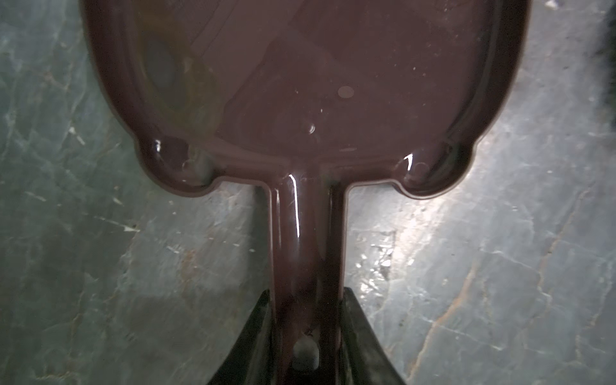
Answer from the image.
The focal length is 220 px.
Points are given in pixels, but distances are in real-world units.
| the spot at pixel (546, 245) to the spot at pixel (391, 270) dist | 7.5 cm |
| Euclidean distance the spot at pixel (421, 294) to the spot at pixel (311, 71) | 10.8 cm |
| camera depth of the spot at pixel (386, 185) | 9.8 cm |
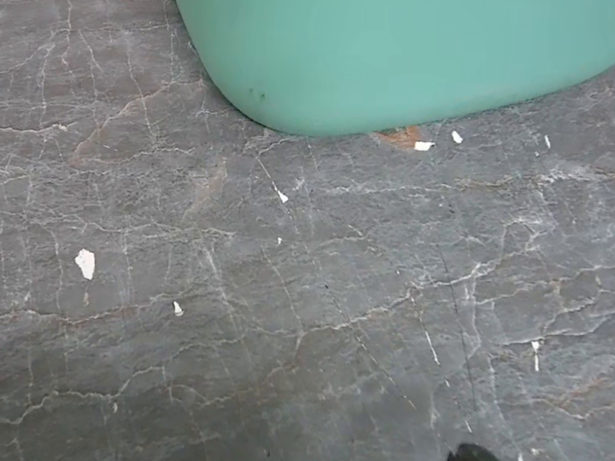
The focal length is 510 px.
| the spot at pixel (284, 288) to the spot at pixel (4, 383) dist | 8.9 cm |
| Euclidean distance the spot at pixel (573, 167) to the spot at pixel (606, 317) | 5.5 cm |
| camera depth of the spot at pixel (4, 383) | 13.7 cm |
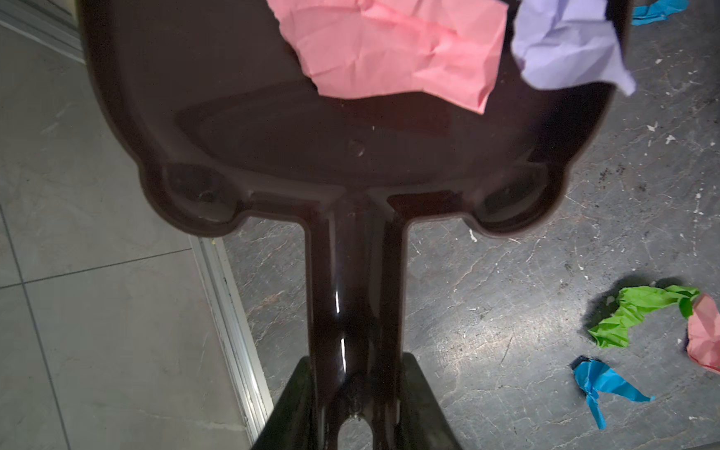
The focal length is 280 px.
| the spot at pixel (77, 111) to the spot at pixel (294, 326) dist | 39.0 cm |
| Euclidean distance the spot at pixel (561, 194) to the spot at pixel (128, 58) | 13.5 cm |
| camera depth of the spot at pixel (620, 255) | 35.5 cm |
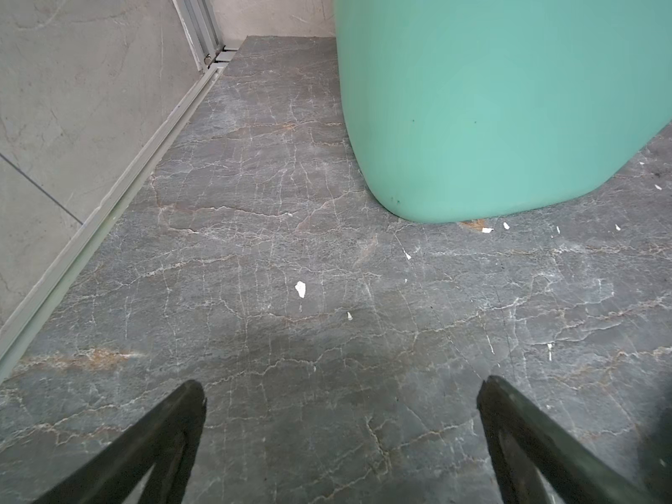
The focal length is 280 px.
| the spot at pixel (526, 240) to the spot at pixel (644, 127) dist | 7.9 cm |
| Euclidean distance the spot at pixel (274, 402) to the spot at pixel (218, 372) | 3.5 cm |
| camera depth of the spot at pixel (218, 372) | 15.4 cm |
